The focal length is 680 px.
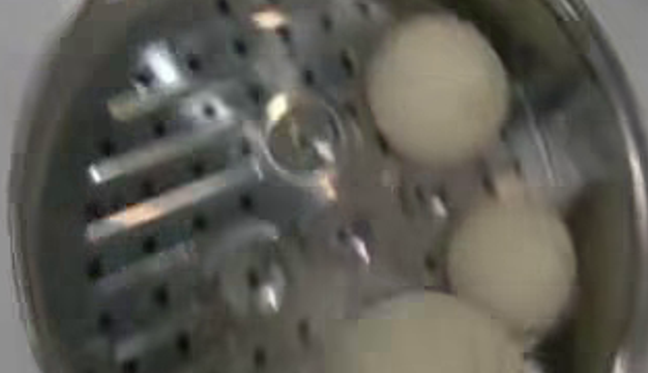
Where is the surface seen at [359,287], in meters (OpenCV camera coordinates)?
(0.019, 0.052, 0.350)

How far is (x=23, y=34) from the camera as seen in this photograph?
45.9cm

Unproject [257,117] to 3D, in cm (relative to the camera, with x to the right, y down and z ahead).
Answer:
(-3.1, -3.3, 34.6)

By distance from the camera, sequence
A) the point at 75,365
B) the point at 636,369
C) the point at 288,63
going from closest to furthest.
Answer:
the point at 75,365 < the point at 636,369 < the point at 288,63

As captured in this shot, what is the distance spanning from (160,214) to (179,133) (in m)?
0.039

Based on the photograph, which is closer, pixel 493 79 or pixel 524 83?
pixel 493 79

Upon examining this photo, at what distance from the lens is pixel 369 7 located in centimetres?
38.0

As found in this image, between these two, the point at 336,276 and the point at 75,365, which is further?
the point at 336,276

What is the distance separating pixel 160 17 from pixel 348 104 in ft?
0.329

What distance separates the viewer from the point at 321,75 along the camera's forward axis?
0.362 m

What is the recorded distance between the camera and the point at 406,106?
1.131ft

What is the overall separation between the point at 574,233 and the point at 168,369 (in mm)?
224

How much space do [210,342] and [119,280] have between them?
4.9 cm

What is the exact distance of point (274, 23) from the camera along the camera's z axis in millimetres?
357

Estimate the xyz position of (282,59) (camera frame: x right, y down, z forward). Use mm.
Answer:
(-20, -63, 356)

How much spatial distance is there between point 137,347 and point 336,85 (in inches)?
6.40

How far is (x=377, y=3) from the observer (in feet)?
1.256

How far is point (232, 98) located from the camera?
342mm

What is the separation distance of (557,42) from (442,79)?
0.069 metres

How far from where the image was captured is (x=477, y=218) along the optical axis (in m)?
0.364

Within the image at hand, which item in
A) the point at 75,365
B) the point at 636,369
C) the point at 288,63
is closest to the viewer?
the point at 75,365

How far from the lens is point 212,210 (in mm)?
330

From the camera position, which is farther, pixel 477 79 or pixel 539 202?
pixel 539 202
